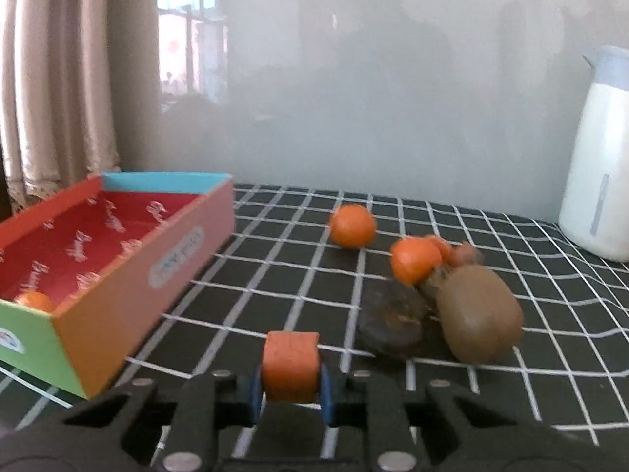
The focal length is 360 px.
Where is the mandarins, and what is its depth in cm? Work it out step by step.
Pixel: (352, 227)
Edge pixels: (329, 228), (377, 225)
Size in the image = sqrt((377 - 329)^2 + (228 - 225)^2) = 48 px
Physical size ≈ 4.2 cm
Depth = focal length * physical size / size in the image = 360 * 4.2 / 48 = 31.5 cm
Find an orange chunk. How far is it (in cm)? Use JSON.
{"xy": [291, 364], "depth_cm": 11.3}
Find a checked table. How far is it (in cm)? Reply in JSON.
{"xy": [567, 371], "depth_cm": 18.1}
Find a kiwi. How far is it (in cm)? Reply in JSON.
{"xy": [479, 319], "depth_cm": 17.7}
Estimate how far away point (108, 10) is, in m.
0.431
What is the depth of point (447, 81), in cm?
39.3
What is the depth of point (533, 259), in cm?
31.5
